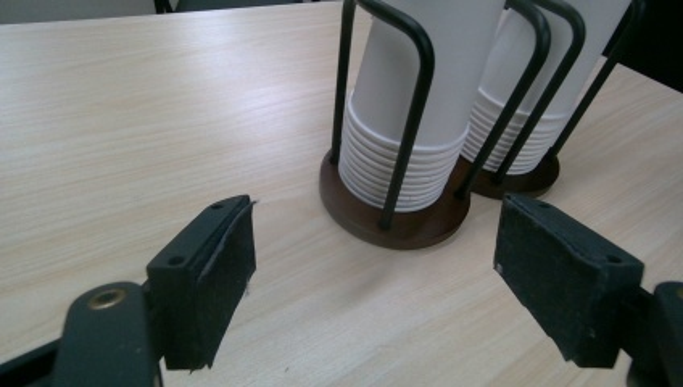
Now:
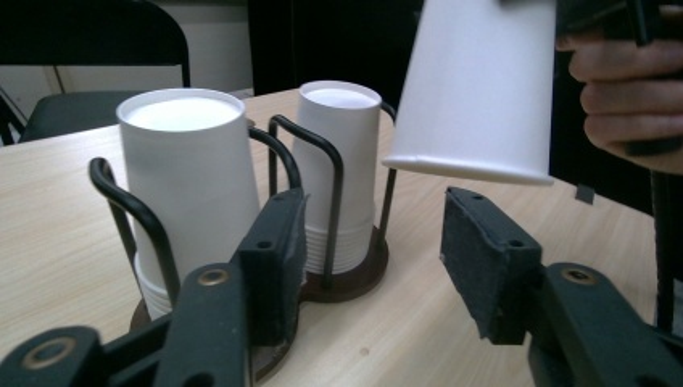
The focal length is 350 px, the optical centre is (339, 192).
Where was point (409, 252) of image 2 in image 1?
[578, 172]
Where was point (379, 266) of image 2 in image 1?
[551, 176]
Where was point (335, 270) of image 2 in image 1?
[508, 168]
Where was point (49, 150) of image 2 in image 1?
[220, 20]
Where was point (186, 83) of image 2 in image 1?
out of view
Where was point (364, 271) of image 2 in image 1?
[535, 177]
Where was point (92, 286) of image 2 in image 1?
[275, 138]
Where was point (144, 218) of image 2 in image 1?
[421, 38]
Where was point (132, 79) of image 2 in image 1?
out of view
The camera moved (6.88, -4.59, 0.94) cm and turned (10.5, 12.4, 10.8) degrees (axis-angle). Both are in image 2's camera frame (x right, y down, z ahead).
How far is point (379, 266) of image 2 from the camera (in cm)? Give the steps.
Same point in image 1: (551, 176)
Lens distortion: small
Corrected for the turn = (551, 176) rotated by (-10.5, -12.4, -10.8) degrees = (458, 210)
Disparity in x = 458 - 379 = 79 px
Pixels from centre = 458 - 339 = 119 px
Depth = (focal length × move right - pixels from centre × move ahead) / disparity = (350 × 6.88 - 119 × 0.94) / 79 = (2408 - 111.86) / 79 = 2296.14 / 79 = 29.1 cm
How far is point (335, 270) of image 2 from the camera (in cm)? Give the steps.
Same point in image 1: (508, 168)
Lens distortion: small
Corrected for the turn = (508, 168) rotated by (-10.5, -12.4, -10.8) degrees = (421, 209)
Disparity in x = 421 - 335 = 86 px
Pixels from centre = 421 - 339 = 82 px
Depth = (focal length × move right - pixels from centre × move ahead) / disparity = (350 × 6.88 - 82 × 0.94) / 86 = (2408 - 77.08) / 86 = 2330.92 / 86 = 27.1 cm
